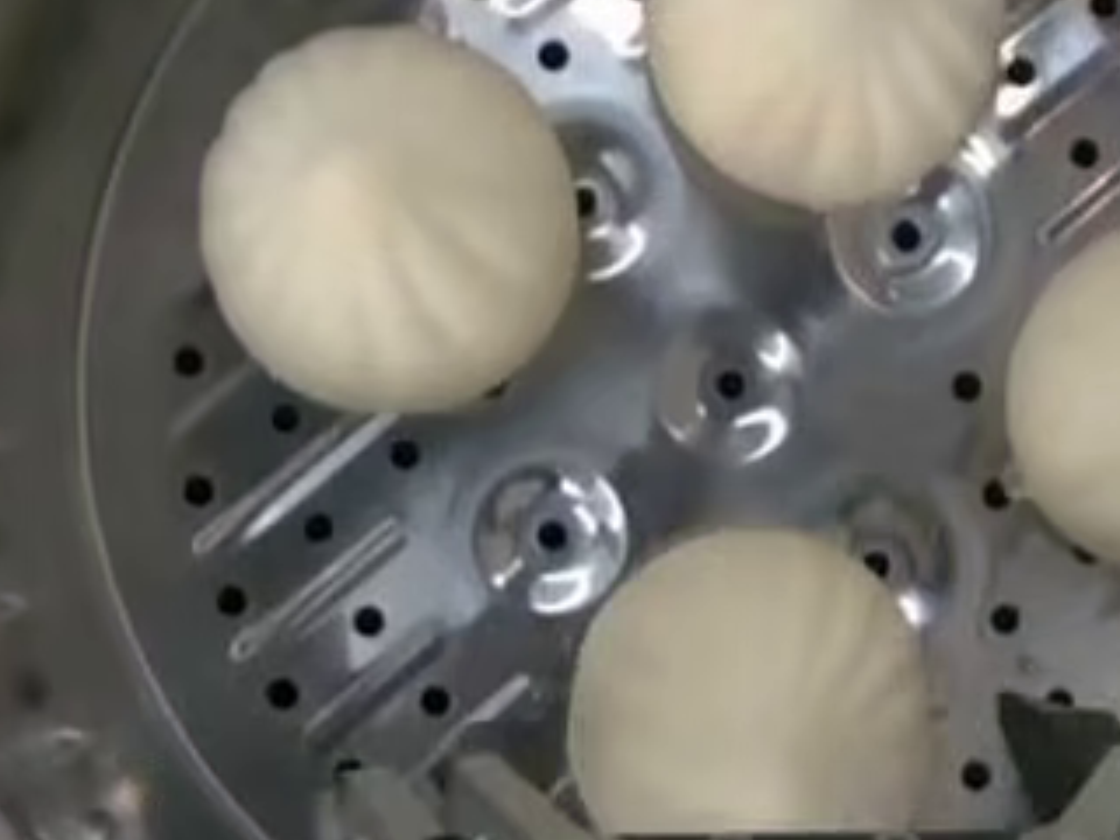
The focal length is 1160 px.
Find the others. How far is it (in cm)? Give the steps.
Pixel: (390, 211)
Edge pixels: (388, 26), (388, 411)
Apparent size = 411 - 26 = 385 px
Actual size ≈ 7.3 cm
Distance from the camera = focal length × actual size / apparent size = 1160 × 7.3 / 385 = 22.0 cm
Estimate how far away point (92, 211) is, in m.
0.24
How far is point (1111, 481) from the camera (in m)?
0.23
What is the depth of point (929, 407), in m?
0.26
